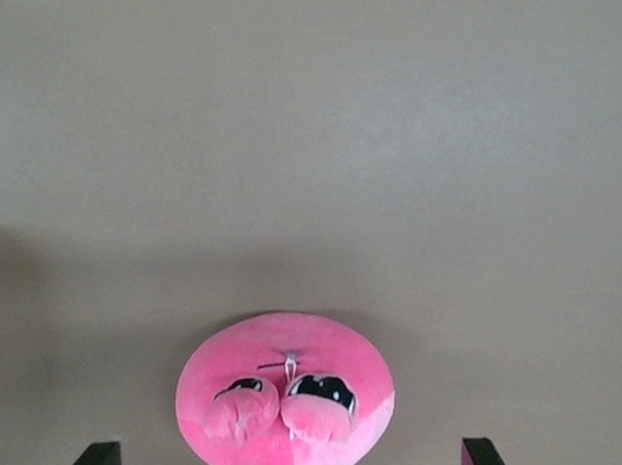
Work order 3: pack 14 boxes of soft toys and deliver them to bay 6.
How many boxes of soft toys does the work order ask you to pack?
14 boxes
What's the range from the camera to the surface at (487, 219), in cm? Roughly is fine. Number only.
56
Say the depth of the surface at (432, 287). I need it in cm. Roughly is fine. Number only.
57
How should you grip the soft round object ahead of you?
Squeeze it gently around its sides.
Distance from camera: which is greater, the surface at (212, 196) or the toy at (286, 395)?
surface at (212, 196)
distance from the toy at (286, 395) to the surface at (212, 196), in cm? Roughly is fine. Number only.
23
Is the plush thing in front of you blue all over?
No, it's pink.
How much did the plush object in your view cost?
I can't tell its price from the photo.
